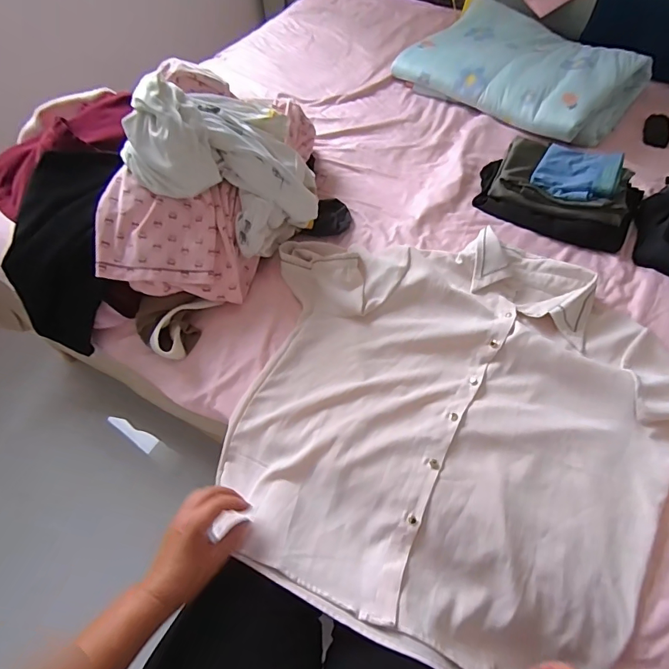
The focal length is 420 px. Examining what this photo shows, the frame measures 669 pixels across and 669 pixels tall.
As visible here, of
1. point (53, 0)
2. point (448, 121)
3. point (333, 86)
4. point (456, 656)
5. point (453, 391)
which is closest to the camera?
point (456, 656)

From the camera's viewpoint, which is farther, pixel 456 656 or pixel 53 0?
pixel 53 0

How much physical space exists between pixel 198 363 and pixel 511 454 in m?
0.479

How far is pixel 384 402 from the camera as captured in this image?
589mm

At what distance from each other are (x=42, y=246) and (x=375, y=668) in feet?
2.363

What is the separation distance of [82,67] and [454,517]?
72.25 inches

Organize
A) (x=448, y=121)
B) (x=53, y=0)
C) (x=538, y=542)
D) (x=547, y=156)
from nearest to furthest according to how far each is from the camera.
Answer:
(x=538, y=542)
(x=547, y=156)
(x=448, y=121)
(x=53, y=0)

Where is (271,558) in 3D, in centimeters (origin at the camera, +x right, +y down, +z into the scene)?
(-7.2, 25.8, 48.7)

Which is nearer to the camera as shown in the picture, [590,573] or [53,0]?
[590,573]

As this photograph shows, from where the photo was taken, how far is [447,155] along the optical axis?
0.909 metres

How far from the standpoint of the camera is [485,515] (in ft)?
1.691

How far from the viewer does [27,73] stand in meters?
1.314

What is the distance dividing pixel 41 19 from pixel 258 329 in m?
1.359

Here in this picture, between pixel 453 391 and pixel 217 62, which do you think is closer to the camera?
pixel 453 391

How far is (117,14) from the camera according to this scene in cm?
150.3

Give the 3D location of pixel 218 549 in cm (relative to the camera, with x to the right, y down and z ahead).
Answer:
(-12.5, 23.2, 45.6)

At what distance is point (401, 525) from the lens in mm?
516

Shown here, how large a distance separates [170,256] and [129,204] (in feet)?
0.315

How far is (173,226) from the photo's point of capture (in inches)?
25.23

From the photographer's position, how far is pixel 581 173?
2.624 feet

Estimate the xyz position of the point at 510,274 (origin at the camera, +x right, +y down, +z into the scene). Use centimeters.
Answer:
(29.4, -10.1, 70.4)

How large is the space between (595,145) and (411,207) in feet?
1.629

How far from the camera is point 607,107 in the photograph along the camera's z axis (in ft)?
3.155
